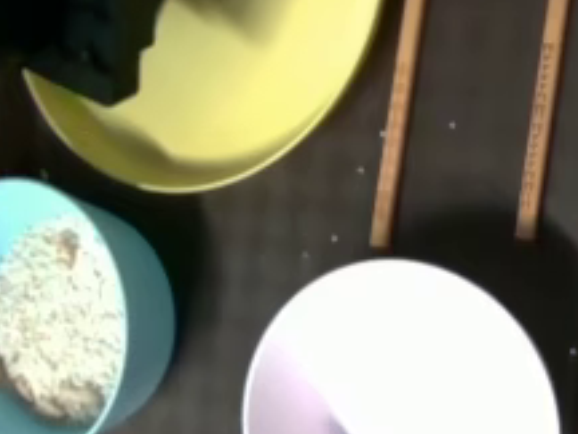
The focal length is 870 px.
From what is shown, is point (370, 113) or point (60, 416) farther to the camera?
point (60, 416)

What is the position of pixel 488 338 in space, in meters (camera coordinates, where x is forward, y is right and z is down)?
(0.309, 0.073, 0.044)

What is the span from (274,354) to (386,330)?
42mm

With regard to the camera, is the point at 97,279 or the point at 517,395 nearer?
the point at 517,395

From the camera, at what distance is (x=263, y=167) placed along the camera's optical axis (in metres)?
0.366

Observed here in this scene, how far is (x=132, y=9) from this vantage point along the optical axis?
317mm

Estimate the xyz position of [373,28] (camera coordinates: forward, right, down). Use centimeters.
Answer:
(34.9, 3.4, -7.4)

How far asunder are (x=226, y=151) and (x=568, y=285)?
160mm

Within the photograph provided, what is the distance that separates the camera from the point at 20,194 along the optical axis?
39.9cm

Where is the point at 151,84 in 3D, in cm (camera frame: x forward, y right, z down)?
(41.3, -5.8, -5.8)

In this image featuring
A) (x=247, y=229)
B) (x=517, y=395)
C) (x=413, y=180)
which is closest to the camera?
(x=517, y=395)

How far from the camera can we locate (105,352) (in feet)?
1.336

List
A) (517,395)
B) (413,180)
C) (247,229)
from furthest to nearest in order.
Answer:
1. (247,229)
2. (413,180)
3. (517,395)

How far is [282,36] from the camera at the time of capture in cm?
37.8

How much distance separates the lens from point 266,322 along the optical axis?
0.377m

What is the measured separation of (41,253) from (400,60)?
0.188 m

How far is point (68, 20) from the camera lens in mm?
316

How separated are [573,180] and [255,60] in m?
0.147

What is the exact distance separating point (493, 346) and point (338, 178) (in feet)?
0.323

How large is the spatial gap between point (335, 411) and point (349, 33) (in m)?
0.151

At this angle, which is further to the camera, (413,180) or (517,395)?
(413,180)

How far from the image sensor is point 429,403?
0.331 metres

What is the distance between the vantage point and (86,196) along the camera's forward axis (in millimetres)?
430
